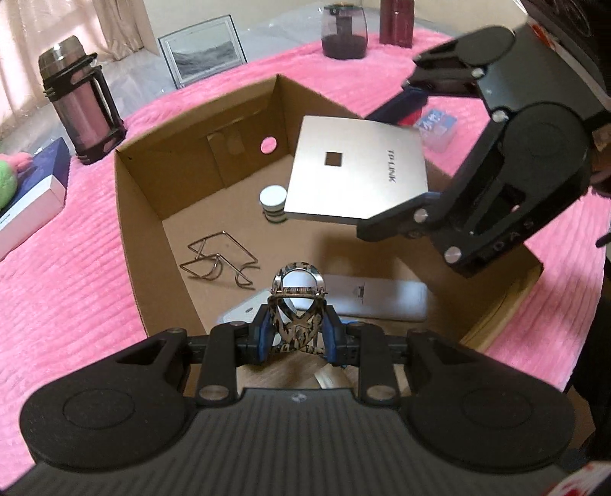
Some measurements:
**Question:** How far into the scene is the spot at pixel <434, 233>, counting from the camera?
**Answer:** 12.5 centimetres

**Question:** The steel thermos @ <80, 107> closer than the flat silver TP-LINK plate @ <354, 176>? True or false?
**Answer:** false

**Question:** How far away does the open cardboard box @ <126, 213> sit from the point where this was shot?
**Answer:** 20.7 centimetres

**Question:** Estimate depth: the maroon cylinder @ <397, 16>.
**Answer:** 63.2 centimetres

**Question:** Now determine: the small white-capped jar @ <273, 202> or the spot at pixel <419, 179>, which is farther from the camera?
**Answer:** the small white-capped jar @ <273, 202>

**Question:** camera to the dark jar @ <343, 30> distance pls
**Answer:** 58.3 centimetres

